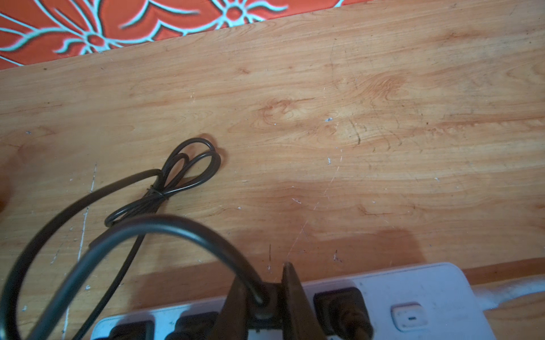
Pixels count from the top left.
| the point at (251, 161) camera range | 18.9 cm |
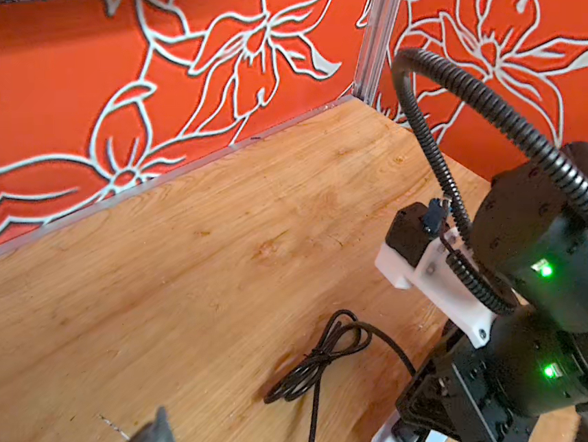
| the point at (499, 36) camera range | 65.9 cm |
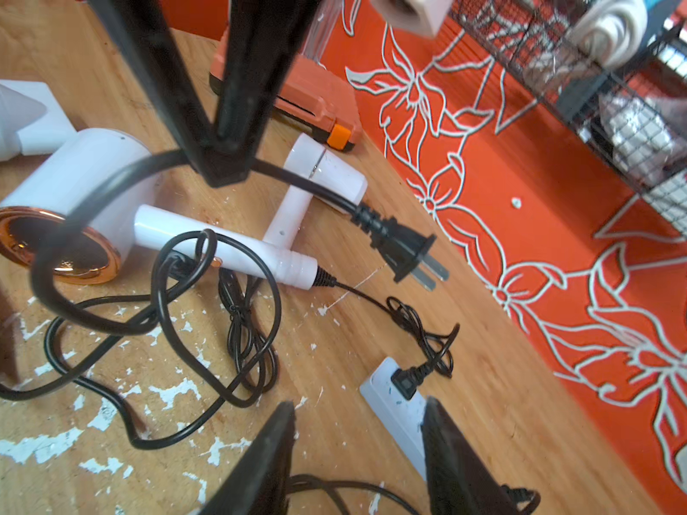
| the point at (16, 457) camera range | 18.6 cm |
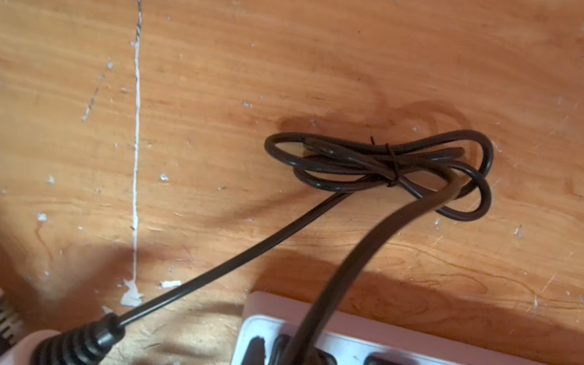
| the point at (454, 342) camera range | 16.3 cm |
